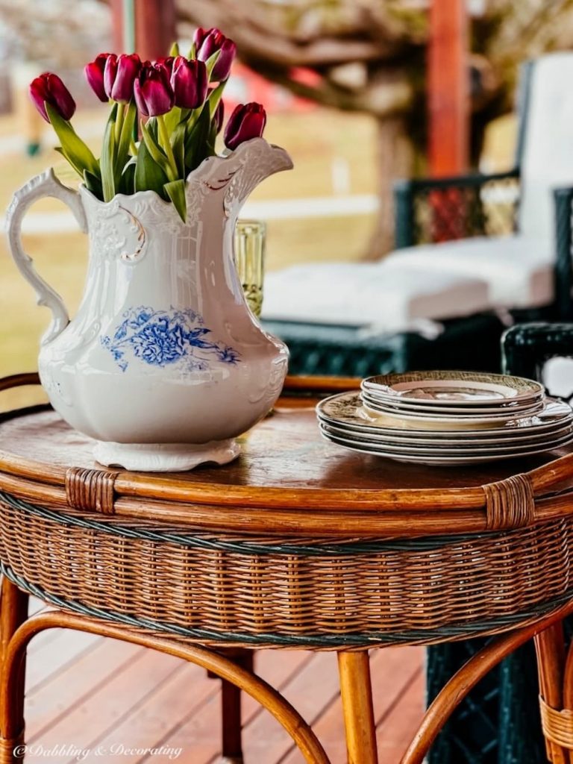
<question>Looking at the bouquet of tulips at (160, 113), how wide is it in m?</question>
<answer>0.19 m</answer>
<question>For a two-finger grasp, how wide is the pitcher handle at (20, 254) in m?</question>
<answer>0.08 m</answer>
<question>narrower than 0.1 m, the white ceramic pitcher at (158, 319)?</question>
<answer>nope</answer>
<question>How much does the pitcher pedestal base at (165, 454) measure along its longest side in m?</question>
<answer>0.14 m</answer>
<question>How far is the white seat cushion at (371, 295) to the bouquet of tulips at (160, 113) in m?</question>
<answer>1.71 m</answer>
